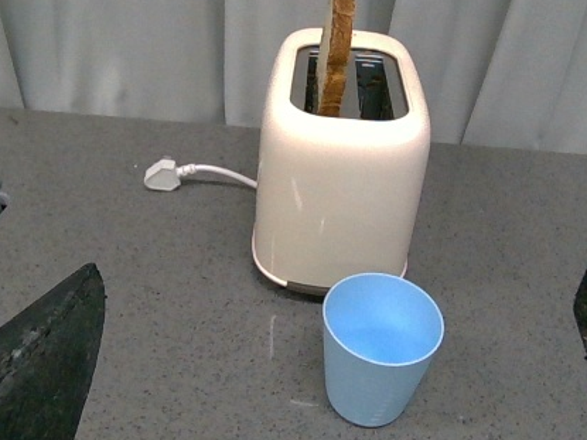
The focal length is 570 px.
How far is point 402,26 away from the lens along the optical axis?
0.619 meters

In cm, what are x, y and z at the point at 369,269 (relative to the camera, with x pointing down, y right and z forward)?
(3.9, 6.2, 46.2)

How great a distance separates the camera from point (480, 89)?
0.679 m

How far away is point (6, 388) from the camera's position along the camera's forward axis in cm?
7.1

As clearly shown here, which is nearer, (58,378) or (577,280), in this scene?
(58,378)

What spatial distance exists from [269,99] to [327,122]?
6.1cm

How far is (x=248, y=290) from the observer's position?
492mm

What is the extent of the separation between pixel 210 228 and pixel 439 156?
310mm

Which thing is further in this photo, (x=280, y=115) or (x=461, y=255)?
(x=461, y=255)

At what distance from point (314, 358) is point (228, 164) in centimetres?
28.2

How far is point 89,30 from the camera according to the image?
0.671m

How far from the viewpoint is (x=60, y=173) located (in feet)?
2.031

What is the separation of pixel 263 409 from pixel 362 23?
1.446 ft

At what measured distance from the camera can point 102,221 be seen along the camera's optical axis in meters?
0.557

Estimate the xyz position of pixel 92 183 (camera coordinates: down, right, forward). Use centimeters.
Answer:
(-4.0, -21.8, 60.7)

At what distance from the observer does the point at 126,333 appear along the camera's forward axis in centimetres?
44.8

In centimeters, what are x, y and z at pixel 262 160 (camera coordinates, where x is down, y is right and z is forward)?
(-4.7, -2.5, 44.3)

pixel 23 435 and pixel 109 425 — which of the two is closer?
pixel 23 435

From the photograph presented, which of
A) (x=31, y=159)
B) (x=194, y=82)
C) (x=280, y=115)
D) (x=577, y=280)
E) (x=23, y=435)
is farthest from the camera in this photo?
(x=194, y=82)

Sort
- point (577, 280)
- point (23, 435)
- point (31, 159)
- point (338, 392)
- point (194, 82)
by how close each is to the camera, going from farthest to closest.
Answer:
point (194, 82) → point (31, 159) → point (577, 280) → point (338, 392) → point (23, 435)

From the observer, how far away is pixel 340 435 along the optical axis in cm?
39.4

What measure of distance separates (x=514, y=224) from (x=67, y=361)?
1.892ft

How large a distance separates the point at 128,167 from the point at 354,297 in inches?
13.49
